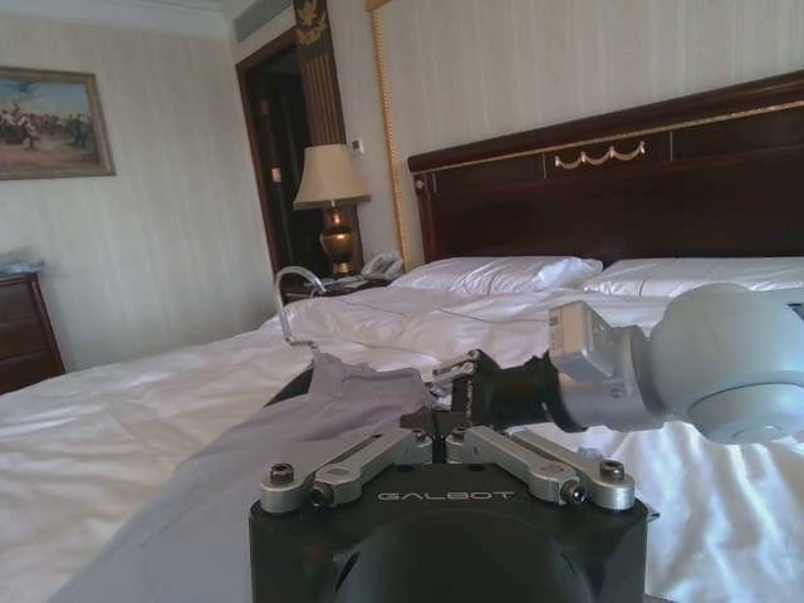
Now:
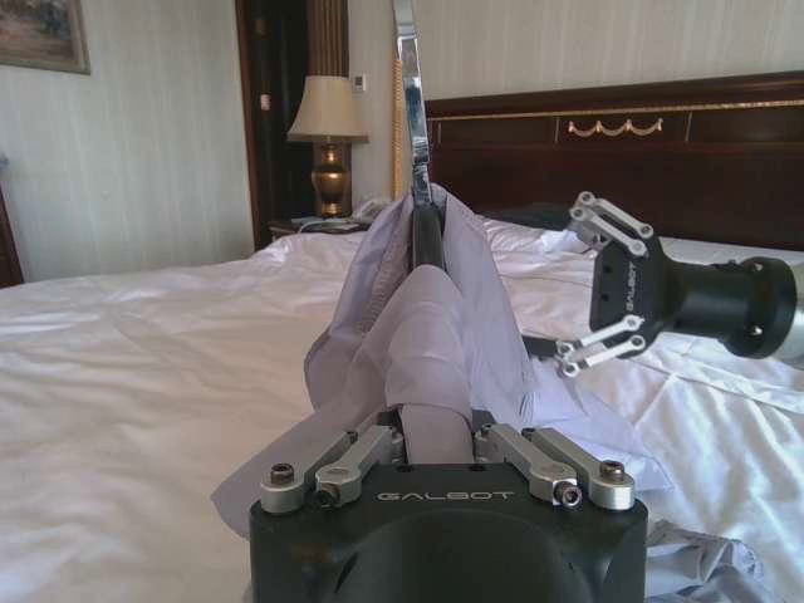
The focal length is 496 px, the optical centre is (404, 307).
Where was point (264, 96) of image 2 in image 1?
[275, 169]
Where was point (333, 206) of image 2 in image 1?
[344, 265]
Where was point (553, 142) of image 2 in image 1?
[542, 178]
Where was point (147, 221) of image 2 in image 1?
[177, 301]
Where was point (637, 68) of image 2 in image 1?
[612, 97]
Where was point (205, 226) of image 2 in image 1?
[231, 298]
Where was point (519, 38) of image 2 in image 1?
[496, 85]
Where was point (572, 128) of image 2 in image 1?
[558, 162]
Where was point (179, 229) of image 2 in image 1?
[207, 304]
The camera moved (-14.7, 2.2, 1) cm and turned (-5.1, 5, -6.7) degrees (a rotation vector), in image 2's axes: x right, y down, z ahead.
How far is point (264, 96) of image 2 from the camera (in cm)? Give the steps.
Same point in image 1: (275, 169)
Lens distortion: small
Without the rotation = (275, 169) rotated by (5.1, -5, 6.7) degrees = (244, 98)
Disparity in x = 244 - 264 = -20 px
Pixels from centre = 244 - 404 = -160 px
Depth = (focal length * move right - pixels from centre * move ahead) / disparity = (496 * (-14.7) - (-160) * 1) / (-20) = (-7291.2 - (-160)) / (-20) = -7131.2 / (-20) = 356.6 cm
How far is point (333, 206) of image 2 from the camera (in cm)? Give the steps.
Same point in image 1: (344, 265)
Lens distortion: small
Without the rotation = (344, 265) rotated by (5.1, -5, 6.7) degrees = (307, 210)
Disparity in x = 307 - 333 = -26 px
Pixels from centre = 307 - 404 = -97 px
Depth = (focal length * move right - pixels from centre * move ahead) / disparity = (496 * (-14.7) - (-97) * 1) / (-26) = (-7291.2 - (-97)) / (-26) = -7194.2 / (-26) = 276.7 cm
